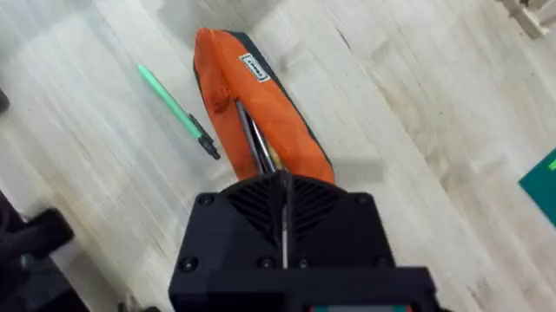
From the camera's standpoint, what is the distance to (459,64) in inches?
16.08

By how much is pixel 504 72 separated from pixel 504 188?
0.499ft

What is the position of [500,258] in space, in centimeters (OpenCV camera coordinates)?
(28.7, 14.1, 41.6)

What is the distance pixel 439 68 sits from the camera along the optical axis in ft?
1.334

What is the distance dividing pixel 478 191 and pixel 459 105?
0.380ft

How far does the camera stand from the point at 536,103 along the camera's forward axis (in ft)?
1.365

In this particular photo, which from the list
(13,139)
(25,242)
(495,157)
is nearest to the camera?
(25,242)

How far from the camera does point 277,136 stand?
32.3 cm

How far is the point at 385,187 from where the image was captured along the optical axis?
15.93 inches

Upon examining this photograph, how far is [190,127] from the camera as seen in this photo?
38.2cm

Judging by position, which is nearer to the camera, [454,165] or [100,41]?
[100,41]

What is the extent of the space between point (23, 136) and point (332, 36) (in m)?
0.390

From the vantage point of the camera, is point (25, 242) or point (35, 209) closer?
point (25, 242)

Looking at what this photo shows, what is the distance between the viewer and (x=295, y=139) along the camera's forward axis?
0.340 meters

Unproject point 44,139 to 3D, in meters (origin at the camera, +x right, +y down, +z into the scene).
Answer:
(-0.282, -0.014, 0.378)

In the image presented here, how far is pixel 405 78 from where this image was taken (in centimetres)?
40.4

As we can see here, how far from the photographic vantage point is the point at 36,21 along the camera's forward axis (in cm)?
37.4

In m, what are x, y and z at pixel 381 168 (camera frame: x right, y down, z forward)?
(0.127, 0.022, 0.404)

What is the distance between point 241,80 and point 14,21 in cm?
28.8

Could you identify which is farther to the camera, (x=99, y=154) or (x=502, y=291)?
(x=502, y=291)

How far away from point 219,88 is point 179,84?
0.291ft

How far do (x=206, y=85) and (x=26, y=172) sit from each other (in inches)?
9.60

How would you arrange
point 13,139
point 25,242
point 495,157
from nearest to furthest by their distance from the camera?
point 25,242, point 13,139, point 495,157
